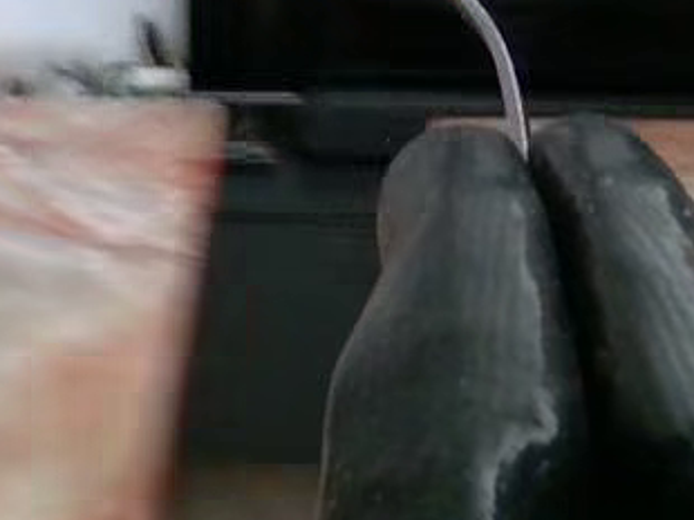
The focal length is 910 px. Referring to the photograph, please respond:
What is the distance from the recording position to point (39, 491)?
0.32 meters

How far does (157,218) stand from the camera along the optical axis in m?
0.56

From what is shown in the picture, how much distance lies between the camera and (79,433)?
0.35 meters

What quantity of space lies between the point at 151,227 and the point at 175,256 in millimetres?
46

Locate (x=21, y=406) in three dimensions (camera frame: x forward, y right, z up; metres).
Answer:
(0.365, -0.126, -0.056)

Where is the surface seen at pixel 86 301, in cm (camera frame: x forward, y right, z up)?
(44.9, -12.6, -1.9)

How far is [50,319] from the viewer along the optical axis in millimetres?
431

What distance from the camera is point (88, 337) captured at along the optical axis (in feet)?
1.37

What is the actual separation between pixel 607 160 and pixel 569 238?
1.0 centimetres

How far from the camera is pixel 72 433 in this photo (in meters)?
0.35

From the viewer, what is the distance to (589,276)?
2.72 inches

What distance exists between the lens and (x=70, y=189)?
0.60 m

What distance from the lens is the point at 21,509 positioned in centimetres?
31.0

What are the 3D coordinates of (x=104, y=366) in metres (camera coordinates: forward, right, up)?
(0.395, -0.102, -0.044)
